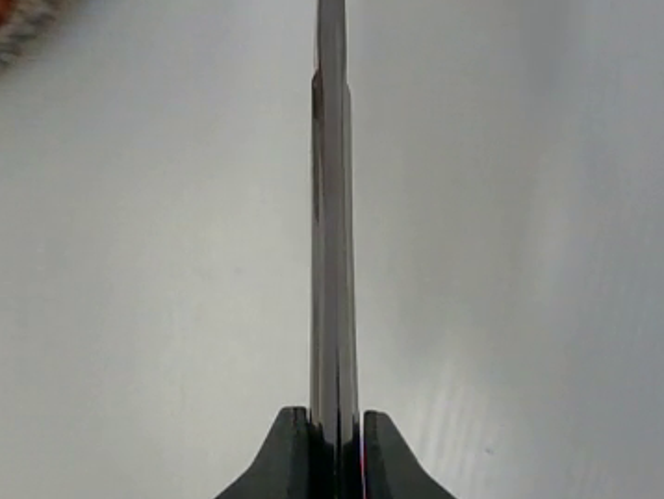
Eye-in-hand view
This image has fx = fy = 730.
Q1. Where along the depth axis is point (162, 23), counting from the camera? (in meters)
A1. 0.293

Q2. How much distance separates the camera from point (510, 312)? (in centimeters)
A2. 28.4

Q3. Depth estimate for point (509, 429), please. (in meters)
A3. 0.290

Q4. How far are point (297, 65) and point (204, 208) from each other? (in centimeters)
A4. 6.7

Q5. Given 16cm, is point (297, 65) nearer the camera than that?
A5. no

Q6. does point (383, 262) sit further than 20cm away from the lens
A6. yes

